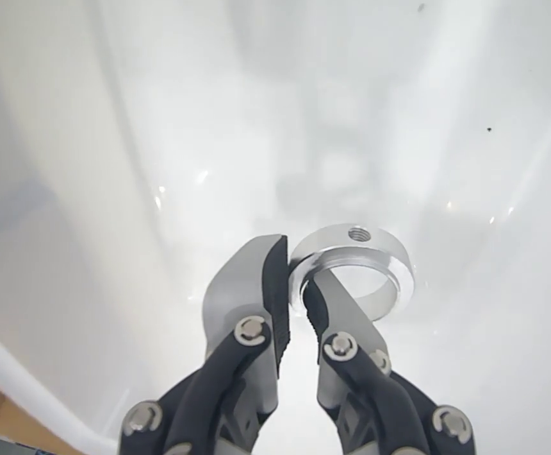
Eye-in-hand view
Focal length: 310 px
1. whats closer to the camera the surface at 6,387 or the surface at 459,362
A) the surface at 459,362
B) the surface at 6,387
B) the surface at 6,387
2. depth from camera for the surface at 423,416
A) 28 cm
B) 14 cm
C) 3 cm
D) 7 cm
D) 7 cm
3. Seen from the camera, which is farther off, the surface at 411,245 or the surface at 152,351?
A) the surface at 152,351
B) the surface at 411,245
A) the surface at 152,351
